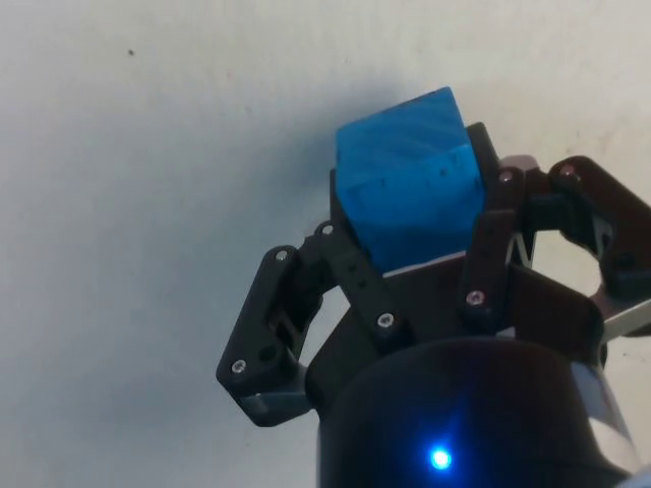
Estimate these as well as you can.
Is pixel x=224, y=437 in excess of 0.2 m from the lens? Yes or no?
yes
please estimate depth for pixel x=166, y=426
Close to 0.436 m.
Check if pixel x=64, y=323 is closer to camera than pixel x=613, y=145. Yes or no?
no
